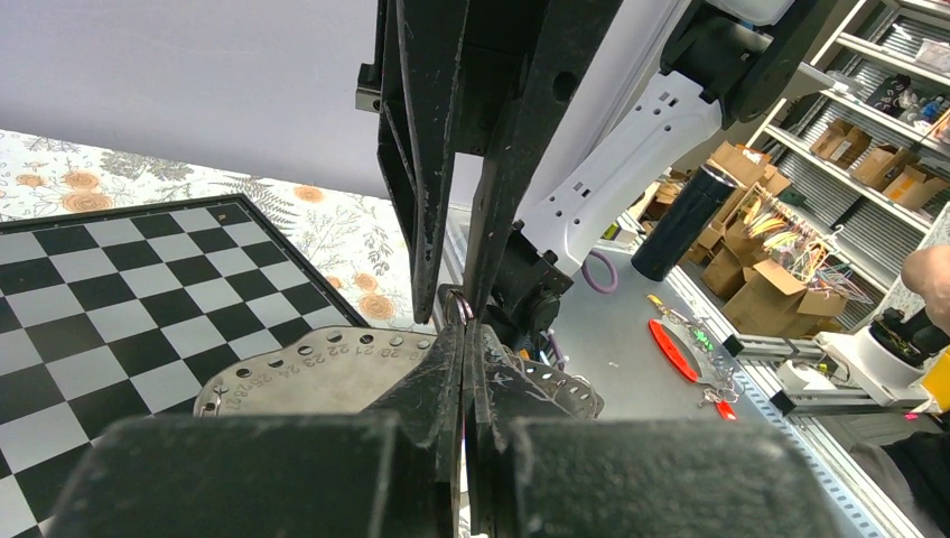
How far do the fingertips need to slide left or right to match up with the chessboard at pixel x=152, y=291 (millimeters)? left 271
gripper pushed 100 millimeters where it points... still short of the chessboard? (Y/N) Y
